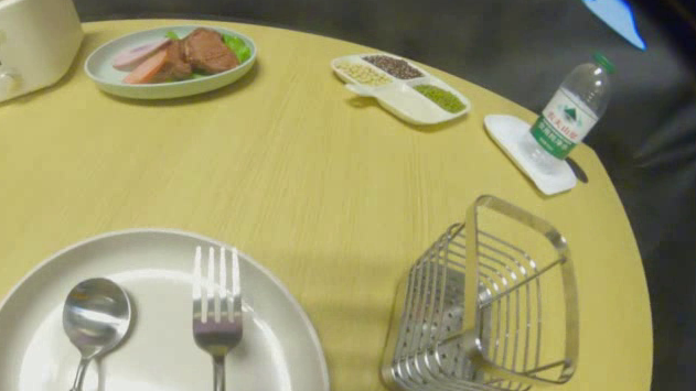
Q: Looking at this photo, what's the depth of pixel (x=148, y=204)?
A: About 9.8 inches.
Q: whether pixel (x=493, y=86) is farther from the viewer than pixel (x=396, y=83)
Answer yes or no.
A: Yes.
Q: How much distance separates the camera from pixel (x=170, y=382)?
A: About 6.4 inches.
